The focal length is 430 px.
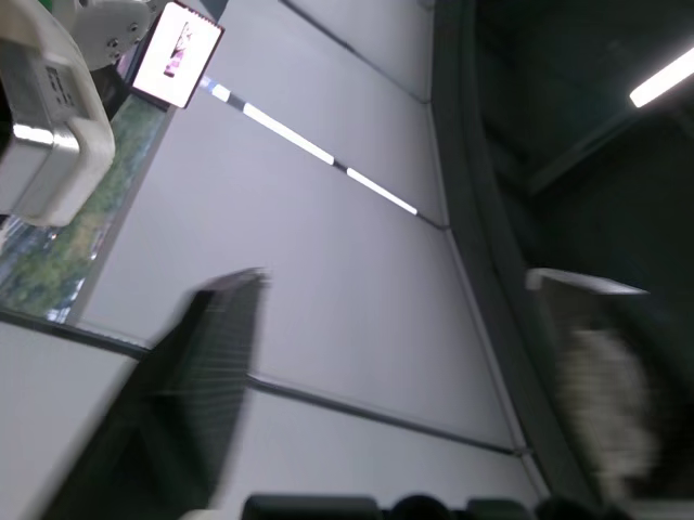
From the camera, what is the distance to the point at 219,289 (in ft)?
0.286

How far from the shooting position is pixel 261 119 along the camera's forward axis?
159.3cm

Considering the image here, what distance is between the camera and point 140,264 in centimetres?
107.2

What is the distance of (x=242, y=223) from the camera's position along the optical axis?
1301mm

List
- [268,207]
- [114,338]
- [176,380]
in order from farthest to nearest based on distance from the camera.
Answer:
[268,207]
[114,338]
[176,380]

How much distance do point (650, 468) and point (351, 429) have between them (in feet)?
3.701

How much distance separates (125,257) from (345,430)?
71.7 cm

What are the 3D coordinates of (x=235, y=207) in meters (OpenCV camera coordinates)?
(-0.348, -0.168, 1.321)

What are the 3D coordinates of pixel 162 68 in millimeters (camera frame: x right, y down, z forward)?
(-474, -493, 1076)

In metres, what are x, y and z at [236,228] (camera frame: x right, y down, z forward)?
(-0.334, -0.101, 1.283)

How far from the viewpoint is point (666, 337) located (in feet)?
0.222

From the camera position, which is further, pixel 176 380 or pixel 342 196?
pixel 342 196

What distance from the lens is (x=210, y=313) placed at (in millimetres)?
79

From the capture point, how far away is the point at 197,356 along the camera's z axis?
0.071m

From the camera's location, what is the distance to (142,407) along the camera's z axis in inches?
2.41

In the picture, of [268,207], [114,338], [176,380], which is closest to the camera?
[176,380]

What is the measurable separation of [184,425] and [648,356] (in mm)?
75

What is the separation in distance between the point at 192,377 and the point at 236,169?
142.3 centimetres

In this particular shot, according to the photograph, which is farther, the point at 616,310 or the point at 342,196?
the point at 342,196

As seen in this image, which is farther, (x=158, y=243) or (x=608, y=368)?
(x=158, y=243)

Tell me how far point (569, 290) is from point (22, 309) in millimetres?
1156

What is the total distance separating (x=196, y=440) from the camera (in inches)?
2.73

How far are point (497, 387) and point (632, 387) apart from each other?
5.228 ft
